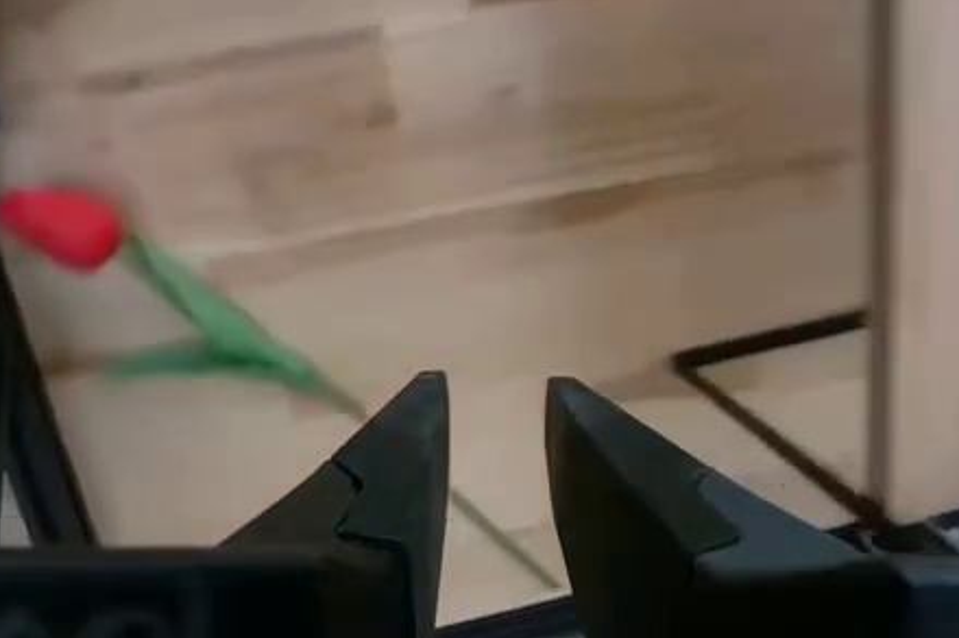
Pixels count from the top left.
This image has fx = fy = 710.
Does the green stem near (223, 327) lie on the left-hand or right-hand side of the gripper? Left.
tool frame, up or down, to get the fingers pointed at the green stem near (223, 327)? Down.
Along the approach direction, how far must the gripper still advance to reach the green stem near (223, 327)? 0.208 m.
